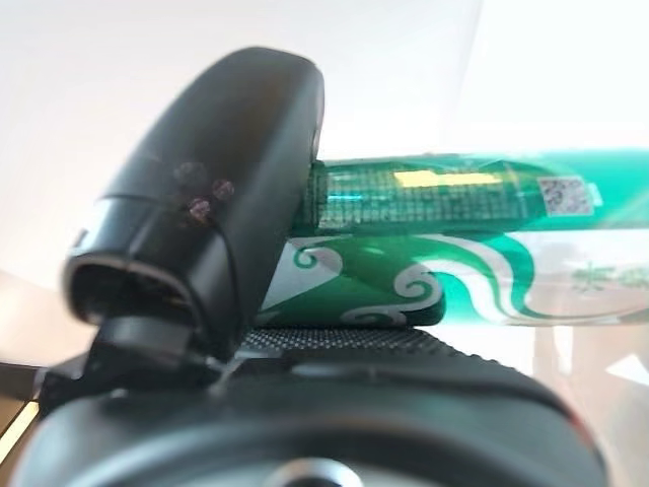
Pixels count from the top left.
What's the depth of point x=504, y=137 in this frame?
Point x=504, y=137 sits about 20.9 centimeters away.
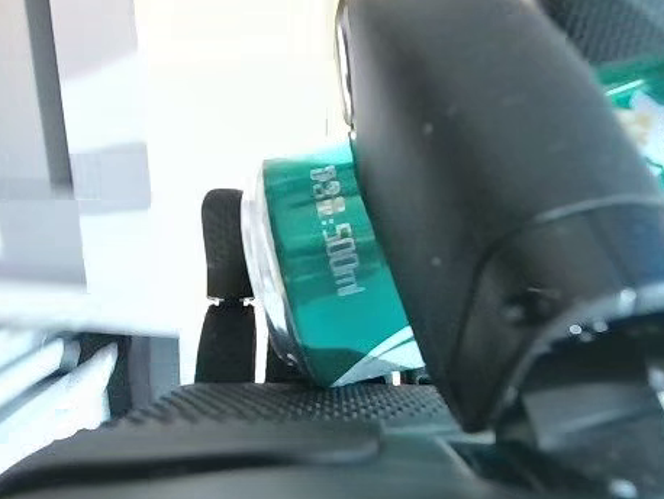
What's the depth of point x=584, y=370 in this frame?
Point x=584, y=370 sits about 4.9 centimeters away.
